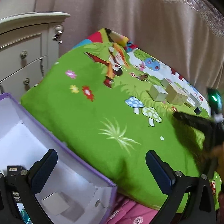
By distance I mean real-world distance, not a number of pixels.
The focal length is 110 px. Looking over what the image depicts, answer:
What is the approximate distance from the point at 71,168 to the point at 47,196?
8.9 cm

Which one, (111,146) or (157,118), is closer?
(111,146)

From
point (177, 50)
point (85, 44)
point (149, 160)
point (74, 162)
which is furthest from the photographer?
point (177, 50)

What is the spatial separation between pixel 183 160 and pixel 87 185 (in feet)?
0.727

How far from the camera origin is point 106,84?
10.37 inches

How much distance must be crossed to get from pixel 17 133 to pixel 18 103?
0.407 feet

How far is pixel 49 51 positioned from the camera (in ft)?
1.111

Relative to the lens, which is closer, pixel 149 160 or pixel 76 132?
pixel 149 160

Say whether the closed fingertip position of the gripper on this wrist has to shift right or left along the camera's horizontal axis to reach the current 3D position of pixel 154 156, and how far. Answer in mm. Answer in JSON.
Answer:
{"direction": "right", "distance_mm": 56}

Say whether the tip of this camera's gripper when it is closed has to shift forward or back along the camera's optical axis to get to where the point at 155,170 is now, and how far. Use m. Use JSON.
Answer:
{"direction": "back", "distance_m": 0.045}

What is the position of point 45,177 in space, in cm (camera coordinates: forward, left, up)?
(6.6, 5.8, -5.8)

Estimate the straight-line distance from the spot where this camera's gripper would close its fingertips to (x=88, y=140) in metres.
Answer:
0.025

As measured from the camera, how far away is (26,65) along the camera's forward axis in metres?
0.254

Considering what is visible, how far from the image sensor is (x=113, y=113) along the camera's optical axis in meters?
0.204

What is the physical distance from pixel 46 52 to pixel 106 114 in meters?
0.382

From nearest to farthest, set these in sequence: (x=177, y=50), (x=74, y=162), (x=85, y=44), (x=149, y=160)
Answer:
(x=149, y=160) < (x=74, y=162) < (x=85, y=44) < (x=177, y=50)

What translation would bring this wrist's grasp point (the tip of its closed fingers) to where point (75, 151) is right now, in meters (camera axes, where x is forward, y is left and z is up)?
(0.006, 0.037, -0.012)

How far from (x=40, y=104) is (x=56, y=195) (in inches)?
7.29

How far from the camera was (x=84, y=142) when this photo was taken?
139 millimetres

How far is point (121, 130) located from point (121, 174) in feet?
0.253

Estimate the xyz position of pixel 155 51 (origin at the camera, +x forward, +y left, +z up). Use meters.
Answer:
(0.518, -0.262, 0.356)

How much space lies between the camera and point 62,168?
19.5cm

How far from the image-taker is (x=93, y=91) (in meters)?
0.213

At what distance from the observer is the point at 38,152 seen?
19.8cm

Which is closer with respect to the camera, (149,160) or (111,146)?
(149,160)

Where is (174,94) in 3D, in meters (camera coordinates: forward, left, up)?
(0.304, -0.205, 0.058)

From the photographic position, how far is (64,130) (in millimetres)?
138
